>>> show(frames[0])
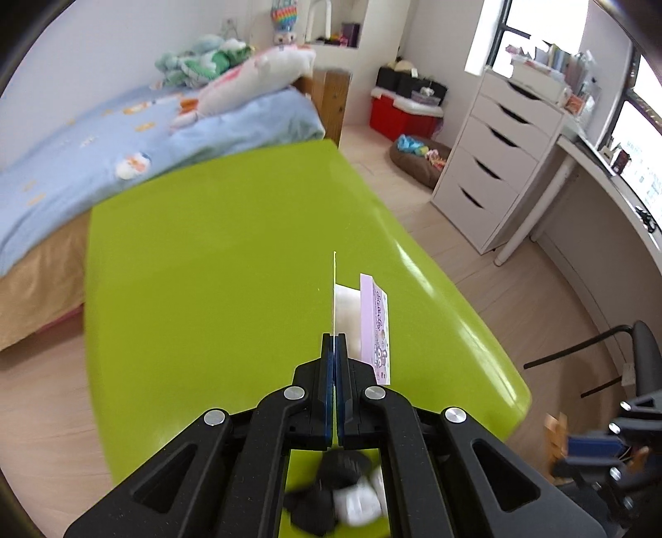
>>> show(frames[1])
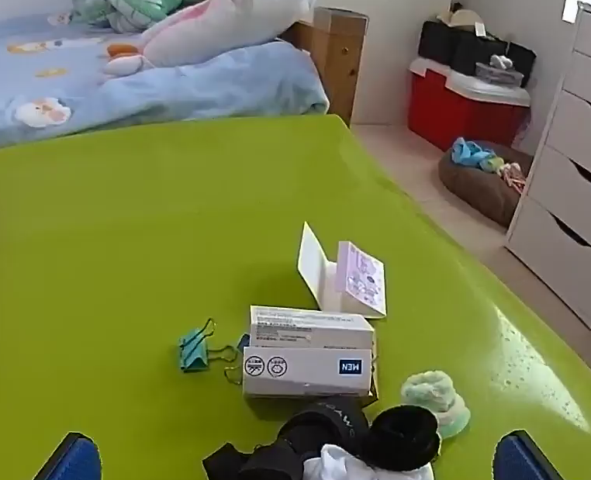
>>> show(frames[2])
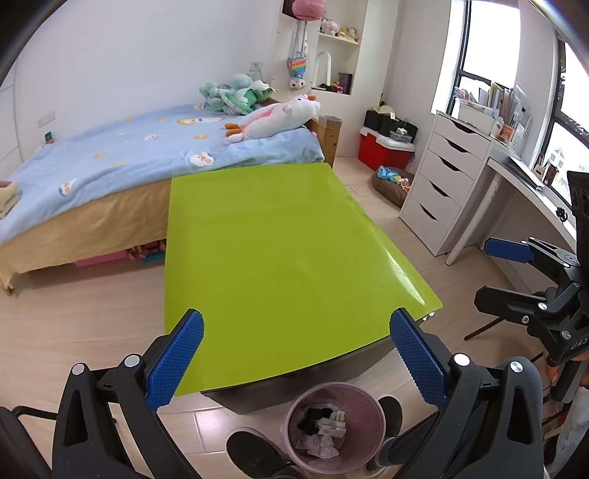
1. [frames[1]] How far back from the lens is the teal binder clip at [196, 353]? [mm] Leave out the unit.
271
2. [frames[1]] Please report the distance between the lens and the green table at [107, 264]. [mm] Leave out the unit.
346
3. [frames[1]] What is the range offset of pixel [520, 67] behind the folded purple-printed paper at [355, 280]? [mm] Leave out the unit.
1293
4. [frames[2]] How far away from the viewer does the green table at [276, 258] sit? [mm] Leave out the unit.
404
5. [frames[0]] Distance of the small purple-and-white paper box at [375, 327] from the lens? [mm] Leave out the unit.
144
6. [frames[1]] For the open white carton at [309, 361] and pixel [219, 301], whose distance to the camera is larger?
pixel [219, 301]
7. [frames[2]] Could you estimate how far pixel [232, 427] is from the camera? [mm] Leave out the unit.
461
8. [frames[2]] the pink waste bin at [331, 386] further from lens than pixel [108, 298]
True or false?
False
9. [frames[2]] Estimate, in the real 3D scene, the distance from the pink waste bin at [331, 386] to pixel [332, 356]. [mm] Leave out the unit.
187
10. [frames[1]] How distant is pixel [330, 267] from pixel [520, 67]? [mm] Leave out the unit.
1675
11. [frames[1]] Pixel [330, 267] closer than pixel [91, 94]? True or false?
True
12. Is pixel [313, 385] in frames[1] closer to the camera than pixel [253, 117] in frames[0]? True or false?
True
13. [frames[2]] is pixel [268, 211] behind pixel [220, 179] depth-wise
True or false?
False
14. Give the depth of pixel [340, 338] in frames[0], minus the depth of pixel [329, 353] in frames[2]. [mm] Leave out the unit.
-169
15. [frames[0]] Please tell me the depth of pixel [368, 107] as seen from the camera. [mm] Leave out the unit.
1475
